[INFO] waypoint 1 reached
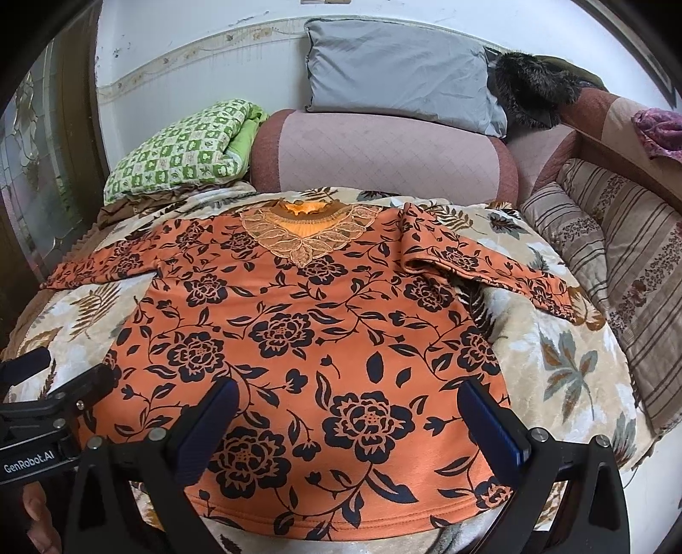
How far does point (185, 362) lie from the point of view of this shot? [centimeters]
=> 24.6
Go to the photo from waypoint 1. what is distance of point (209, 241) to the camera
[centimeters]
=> 43.8
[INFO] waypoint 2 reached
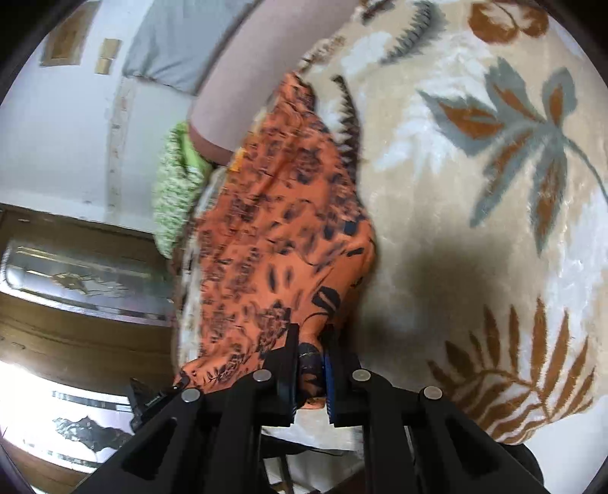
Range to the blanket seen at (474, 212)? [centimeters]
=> 11.7
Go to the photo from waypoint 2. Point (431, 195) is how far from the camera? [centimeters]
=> 14.1
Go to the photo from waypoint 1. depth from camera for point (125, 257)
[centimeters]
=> 39.0
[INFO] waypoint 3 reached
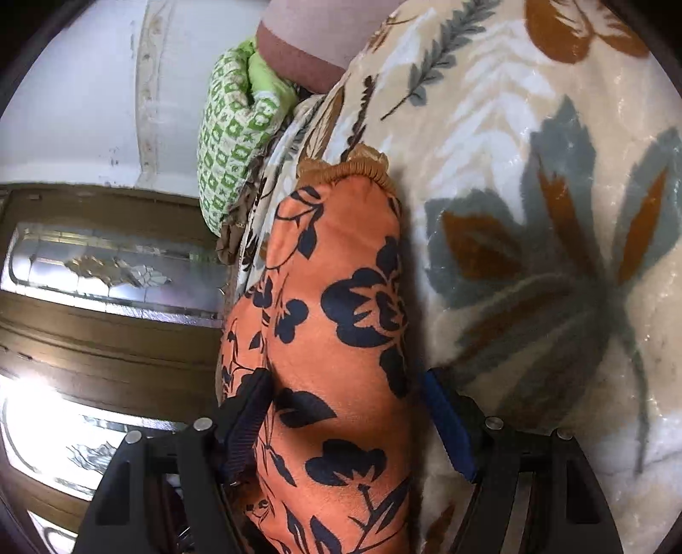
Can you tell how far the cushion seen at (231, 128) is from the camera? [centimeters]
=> 39.5
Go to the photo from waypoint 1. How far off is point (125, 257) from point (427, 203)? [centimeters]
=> 67.2
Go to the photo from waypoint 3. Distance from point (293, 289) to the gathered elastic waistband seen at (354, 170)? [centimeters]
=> 6.7
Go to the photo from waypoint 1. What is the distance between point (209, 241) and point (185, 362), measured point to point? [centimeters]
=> 27.4
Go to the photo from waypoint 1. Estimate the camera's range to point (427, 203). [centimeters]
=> 55.6
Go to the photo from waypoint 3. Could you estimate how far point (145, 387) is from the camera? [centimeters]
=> 78.9
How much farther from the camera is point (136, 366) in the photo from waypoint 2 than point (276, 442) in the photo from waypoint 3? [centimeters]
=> 81.2
